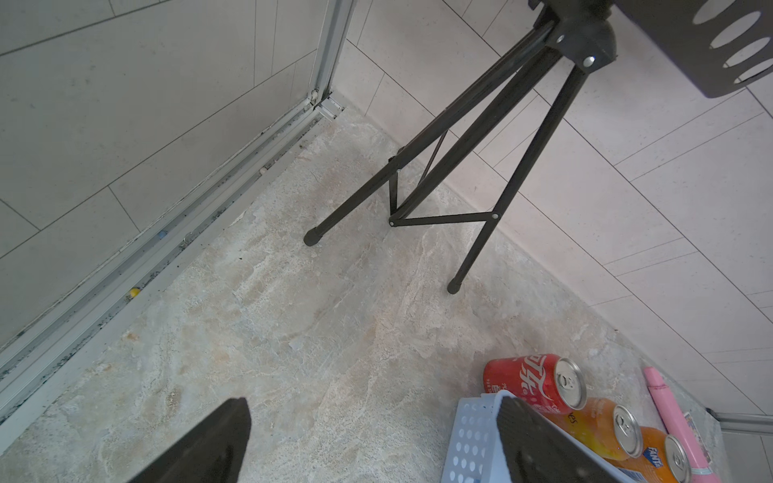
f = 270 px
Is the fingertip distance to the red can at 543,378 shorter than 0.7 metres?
Yes.

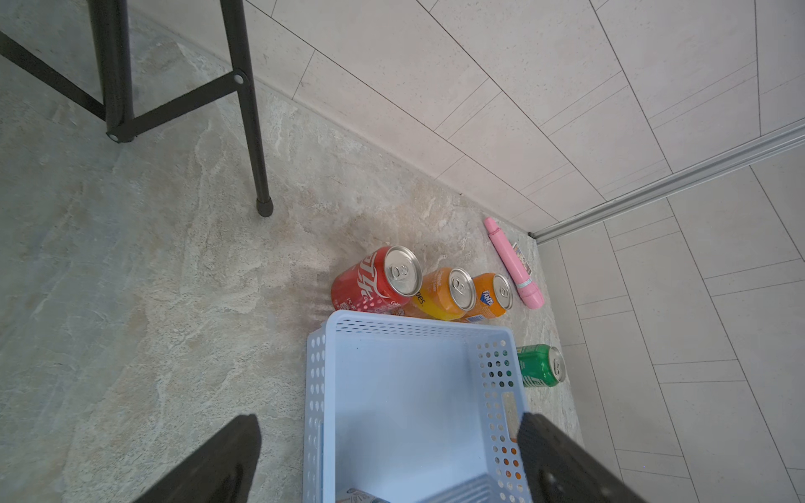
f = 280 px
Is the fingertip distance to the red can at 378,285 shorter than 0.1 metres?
No.

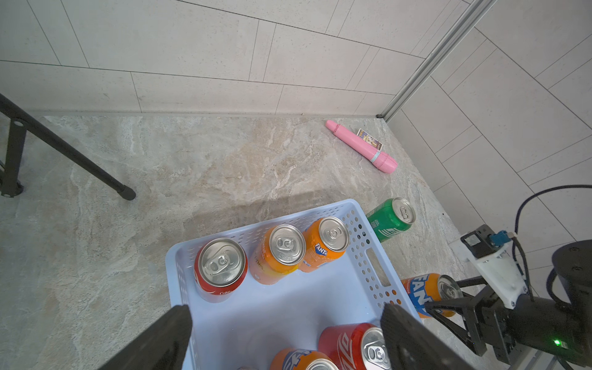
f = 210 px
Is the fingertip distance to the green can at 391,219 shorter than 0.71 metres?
Yes.

